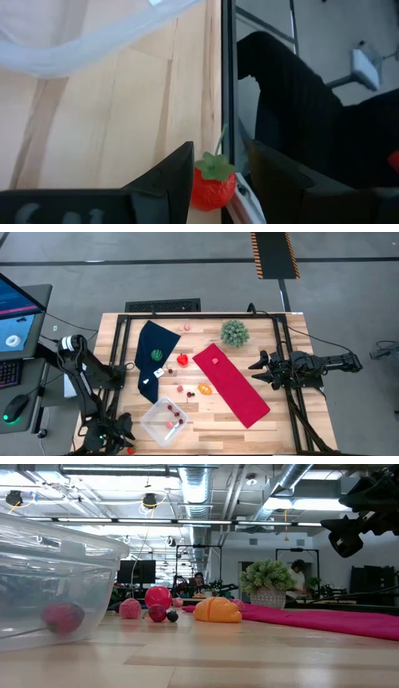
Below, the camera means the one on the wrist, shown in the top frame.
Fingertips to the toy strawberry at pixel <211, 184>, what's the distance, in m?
~0.039 meters.
